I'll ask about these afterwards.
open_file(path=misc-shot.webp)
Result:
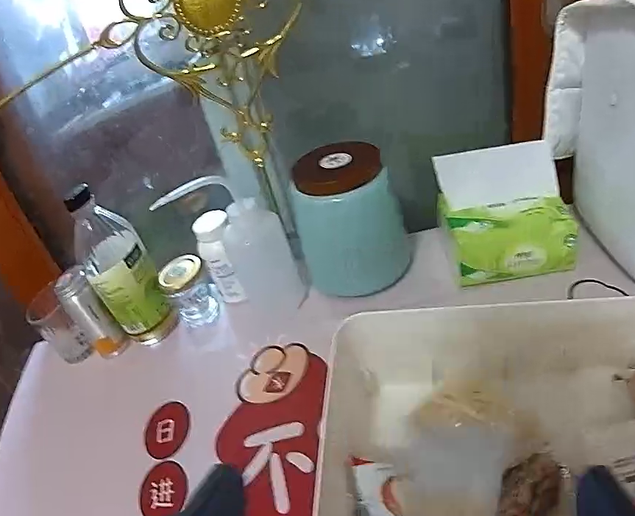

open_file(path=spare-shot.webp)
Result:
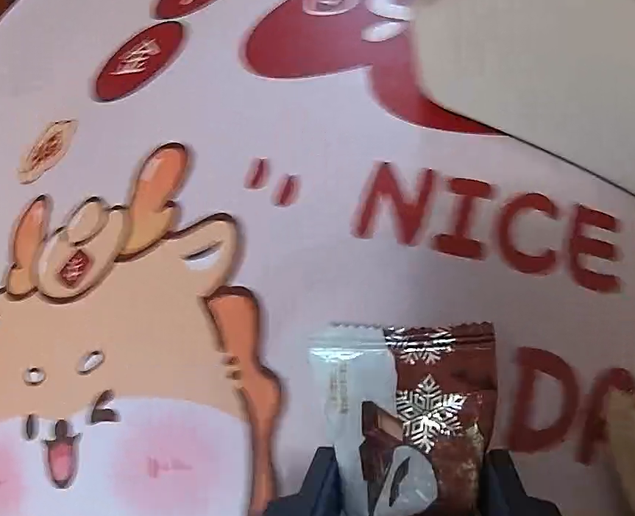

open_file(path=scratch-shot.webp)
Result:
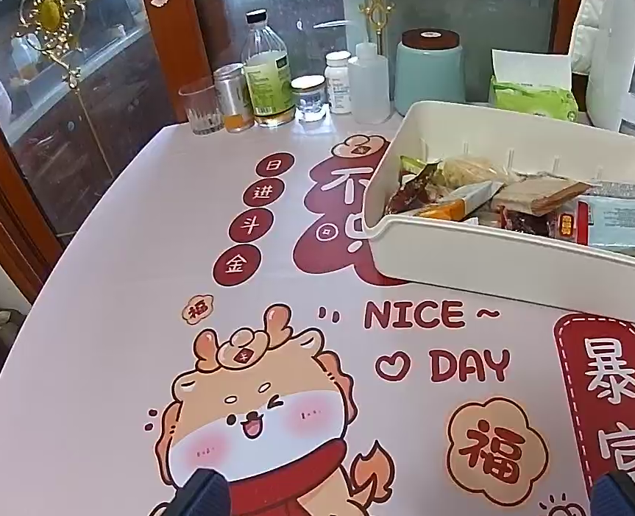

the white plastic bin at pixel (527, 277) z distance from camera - 35.6cm
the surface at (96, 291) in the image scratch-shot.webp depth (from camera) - 50.8cm
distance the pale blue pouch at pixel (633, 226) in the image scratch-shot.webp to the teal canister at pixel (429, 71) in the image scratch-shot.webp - 37.6cm
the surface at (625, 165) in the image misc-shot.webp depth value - 33.3cm
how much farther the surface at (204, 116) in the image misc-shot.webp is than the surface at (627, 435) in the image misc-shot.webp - 24.3cm
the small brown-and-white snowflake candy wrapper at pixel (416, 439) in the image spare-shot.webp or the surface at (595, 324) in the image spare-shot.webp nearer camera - the small brown-and-white snowflake candy wrapper at pixel (416, 439) in the image spare-shot.webp
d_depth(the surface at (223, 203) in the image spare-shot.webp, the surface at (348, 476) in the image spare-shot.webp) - 6.2cm
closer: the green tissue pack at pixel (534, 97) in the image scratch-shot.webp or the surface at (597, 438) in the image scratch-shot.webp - the surface at (597, 438) in the image scratch-shot.webp
